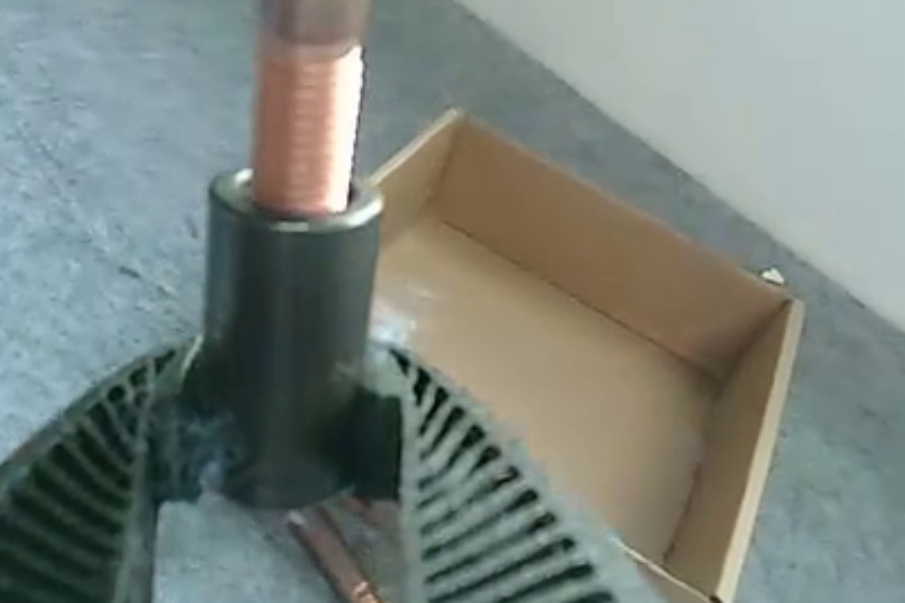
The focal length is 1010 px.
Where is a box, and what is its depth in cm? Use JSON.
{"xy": [728, 372], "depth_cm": 39.4}
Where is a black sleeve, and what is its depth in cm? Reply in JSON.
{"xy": [293, 329], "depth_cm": 10.4}
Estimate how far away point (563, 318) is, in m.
0.402
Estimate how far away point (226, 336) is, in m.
0.107
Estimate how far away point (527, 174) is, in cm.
40.0
